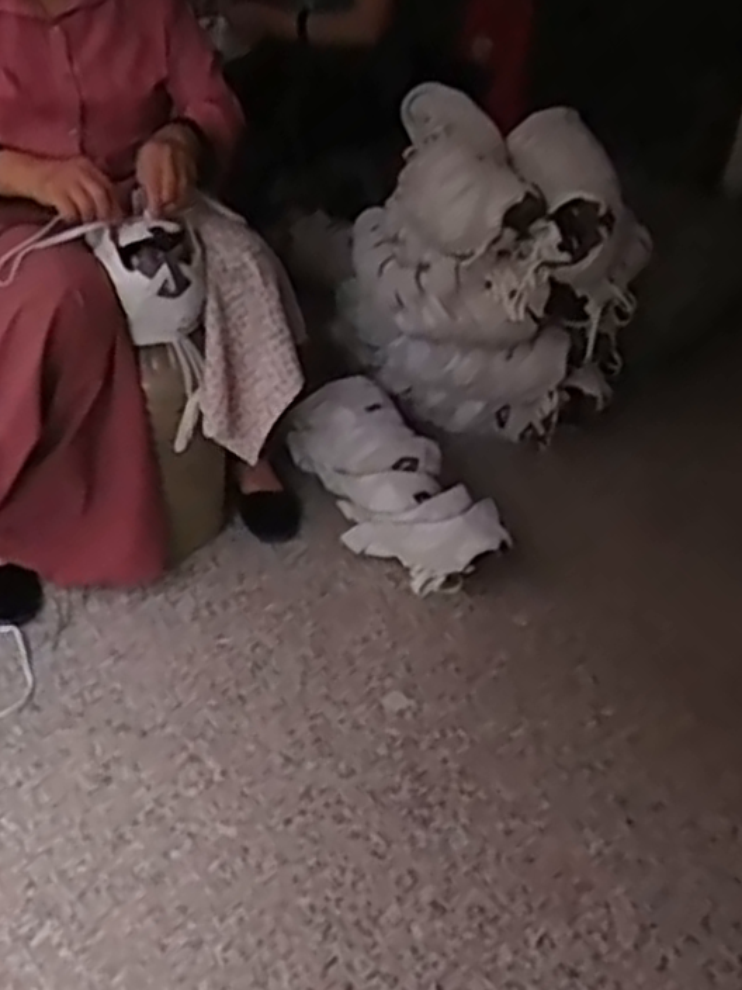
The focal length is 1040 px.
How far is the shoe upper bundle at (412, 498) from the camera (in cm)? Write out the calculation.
Edge pixels: (300, 402), (467, 573)
Physical size ≈ 36.5 cm
Size in the image = √((467 − 300)² + (573 − 402)²) = 239 px
Distance from the camera = focal length × physical size ÷ size in the image = 1040 × 36.5 ÷ 239 = 158.8 cm
